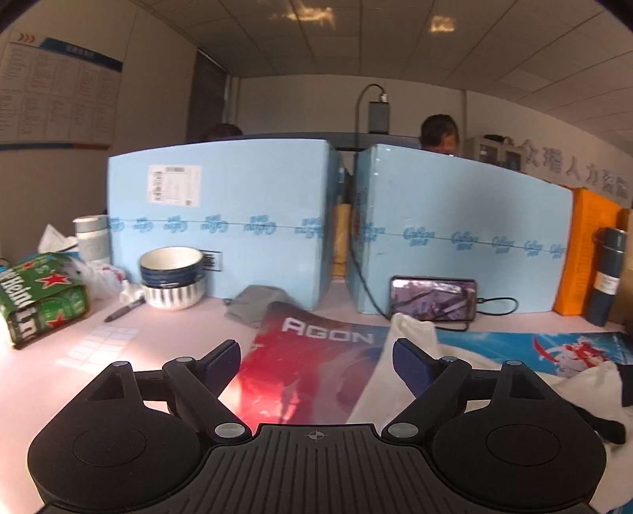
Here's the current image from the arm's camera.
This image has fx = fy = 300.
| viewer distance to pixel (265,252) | 0.48 m |
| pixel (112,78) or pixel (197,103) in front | pixel (112,78) |
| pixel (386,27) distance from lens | 2.14 m |
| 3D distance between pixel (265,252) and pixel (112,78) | 2.42 m |
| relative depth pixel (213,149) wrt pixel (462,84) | -2.72 m |
